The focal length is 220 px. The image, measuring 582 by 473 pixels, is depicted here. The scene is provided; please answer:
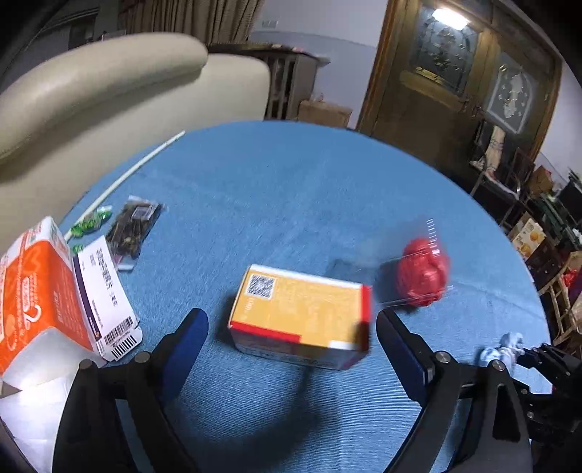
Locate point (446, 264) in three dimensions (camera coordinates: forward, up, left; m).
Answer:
(0.173, -0.014, -0.148)

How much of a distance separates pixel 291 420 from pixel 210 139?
1.427ft

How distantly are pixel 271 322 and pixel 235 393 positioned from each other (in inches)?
2.45

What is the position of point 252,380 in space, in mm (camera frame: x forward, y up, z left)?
(130, -88, 25)

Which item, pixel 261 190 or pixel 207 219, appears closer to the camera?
pixel 207 219

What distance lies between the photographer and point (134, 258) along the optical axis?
17.5 cm

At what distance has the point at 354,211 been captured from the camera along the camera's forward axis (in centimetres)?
26.8

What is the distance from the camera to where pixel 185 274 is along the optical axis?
17.7cm

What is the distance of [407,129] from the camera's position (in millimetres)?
1919

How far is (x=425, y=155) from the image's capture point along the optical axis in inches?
79.49

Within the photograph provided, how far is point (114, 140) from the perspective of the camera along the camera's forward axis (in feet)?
0.857

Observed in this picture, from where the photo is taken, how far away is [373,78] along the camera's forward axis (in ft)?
5.393

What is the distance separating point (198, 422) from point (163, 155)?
38.3 cm

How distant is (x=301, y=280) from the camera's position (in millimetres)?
133

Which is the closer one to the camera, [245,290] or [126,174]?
[245,290]

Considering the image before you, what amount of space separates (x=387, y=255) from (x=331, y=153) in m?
0.246

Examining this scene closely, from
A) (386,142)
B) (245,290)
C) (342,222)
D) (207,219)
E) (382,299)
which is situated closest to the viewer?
(245,290)

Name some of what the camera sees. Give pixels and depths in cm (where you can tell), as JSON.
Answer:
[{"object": "blue table", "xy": [291, 189], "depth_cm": 28.1}, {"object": "orange tissue pack", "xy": [36, 298]}]
